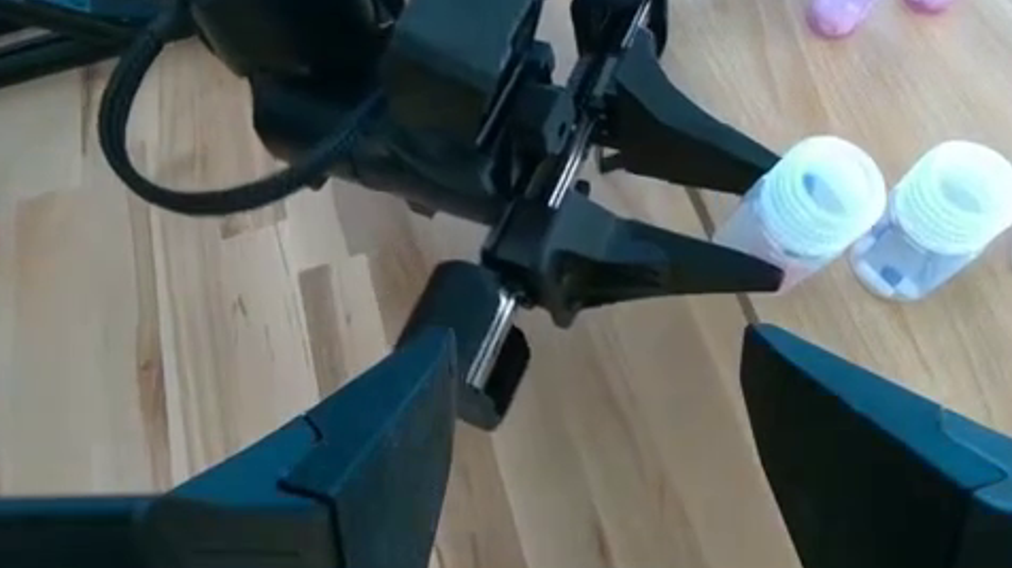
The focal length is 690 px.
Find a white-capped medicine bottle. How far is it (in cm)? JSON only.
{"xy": [813, 205], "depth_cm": 21.1}
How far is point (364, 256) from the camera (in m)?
0.433
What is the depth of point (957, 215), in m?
0.217
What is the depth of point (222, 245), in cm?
44.1
